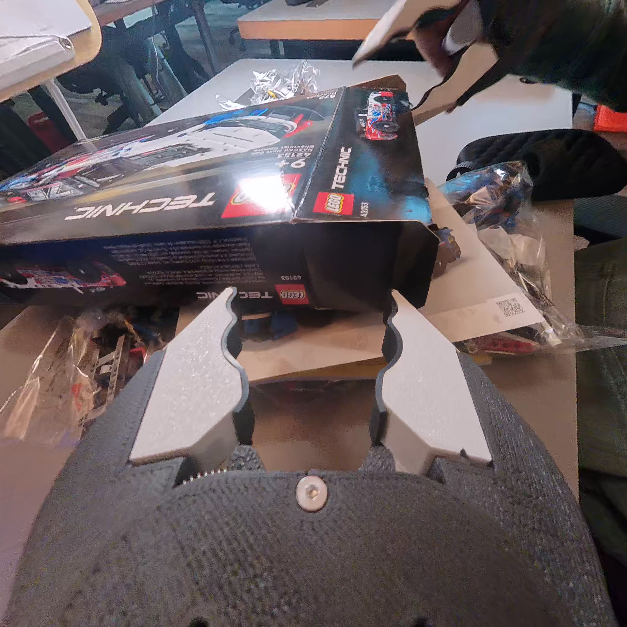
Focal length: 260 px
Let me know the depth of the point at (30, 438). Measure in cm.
roughly 18.9cm

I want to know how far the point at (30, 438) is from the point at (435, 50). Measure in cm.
roughly 47.1cm

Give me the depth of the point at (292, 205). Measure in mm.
roughly 132mm

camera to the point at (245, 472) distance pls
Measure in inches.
roughly 2.1in

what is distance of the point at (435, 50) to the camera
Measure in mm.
roughly 251mm

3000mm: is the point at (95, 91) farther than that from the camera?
no

